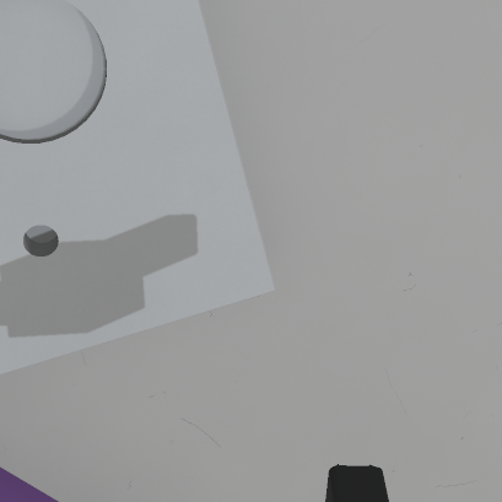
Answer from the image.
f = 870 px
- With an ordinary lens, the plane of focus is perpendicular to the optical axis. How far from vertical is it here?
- 62°
